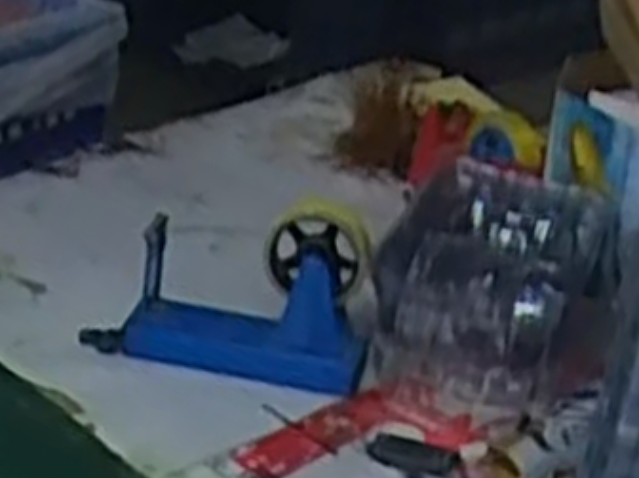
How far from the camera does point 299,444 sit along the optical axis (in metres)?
1.140

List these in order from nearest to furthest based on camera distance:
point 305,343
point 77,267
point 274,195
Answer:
1. point 305,343
2. point 77,267
3. point 274,195

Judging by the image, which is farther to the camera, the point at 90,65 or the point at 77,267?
the point at 90,65

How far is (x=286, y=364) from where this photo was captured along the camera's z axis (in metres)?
1.207

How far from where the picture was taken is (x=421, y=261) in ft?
3.929

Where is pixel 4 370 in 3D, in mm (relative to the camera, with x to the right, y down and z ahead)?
(-259, 108, 1183)

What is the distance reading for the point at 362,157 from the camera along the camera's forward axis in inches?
62.77

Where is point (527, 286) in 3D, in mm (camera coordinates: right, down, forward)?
(162, 37, 1145)

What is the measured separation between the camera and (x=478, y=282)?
120.7 centimetres

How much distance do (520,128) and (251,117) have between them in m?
0.325

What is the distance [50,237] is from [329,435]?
0.381m

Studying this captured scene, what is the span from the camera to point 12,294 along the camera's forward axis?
1287 millimetres

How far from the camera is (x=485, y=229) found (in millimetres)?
1249

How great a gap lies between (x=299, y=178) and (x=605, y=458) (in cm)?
98.1

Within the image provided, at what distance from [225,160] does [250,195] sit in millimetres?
51

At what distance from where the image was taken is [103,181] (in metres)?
1.493

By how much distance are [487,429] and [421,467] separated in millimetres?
91

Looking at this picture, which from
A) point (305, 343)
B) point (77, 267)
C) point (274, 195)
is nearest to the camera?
point (305, 343)

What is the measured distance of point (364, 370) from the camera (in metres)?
1.228

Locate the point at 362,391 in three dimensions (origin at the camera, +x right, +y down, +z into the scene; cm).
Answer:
(3.6, 12.8, 122.0)

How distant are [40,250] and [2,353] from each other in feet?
0.563

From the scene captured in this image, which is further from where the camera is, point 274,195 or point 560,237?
point 274,195
